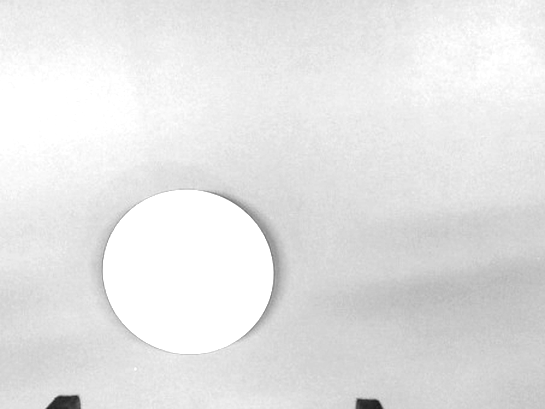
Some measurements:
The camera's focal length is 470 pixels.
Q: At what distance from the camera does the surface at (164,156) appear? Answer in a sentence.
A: Measured from the camera, the surface at (164,156) is 0.544 m away.
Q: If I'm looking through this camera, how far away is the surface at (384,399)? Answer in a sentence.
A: Relative to the camera, the surface at (384,399) sits at a depth of 0.595 m.
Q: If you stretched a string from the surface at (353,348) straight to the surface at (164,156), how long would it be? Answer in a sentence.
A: Measured point to point, the surface at (353,348) and the surface at (164,156) are 0.333 m apart.
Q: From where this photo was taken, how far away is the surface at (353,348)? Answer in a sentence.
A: In camera coordinates, the surface at (353,348) has a depth of 0.584 m.
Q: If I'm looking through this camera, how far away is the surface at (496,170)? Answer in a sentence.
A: The surface at (496,170) sits 0.562 m from the camera.
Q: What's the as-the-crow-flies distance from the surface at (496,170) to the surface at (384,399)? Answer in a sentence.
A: The distance from the surface at (496,170) to the surface at (384,399) is 0.319 m.
